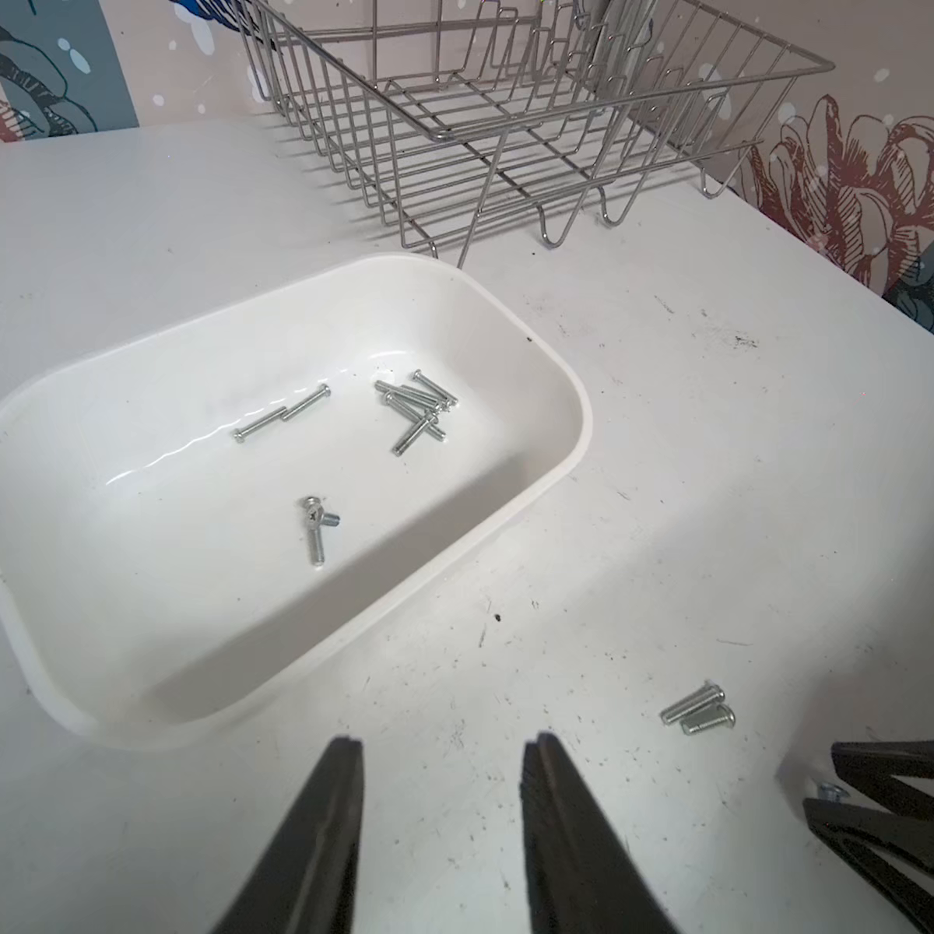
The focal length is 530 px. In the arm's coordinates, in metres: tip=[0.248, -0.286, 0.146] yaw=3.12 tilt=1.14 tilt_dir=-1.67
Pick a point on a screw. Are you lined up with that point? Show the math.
Screw: at (711, 695)
Going straight down, the gripper lands at: (390, 828)
Gap right in the picture: about 0.151 m
Gap up in the picture: about 0.050 m
Picture right, in the arm's axes = (cos(yaw), sin(yaw)) = (cos(3.12), sin(3.12)) = (-1.000, 0.022)
Picture up, in the arm's axes = (-sin(yaw), cos(yaw)) = (-0.022, -1.000)
Move = gap right * picture right + gap up * picture up = 0.151 * (-1.000, 0.022) + 0.050 * (-0.022, -1.000) = (-0.152, -0.047) m
Goal = tip + move = (0.248, -0.286) + (-0.152, -0.047) = (0.096, -0.333) m
Distance to move = sqrt((-0.152)^2 + (-0.047)^2) = 0.159 m
Lined up (within 0.02 m)? 0.159 >= 0.02, so no
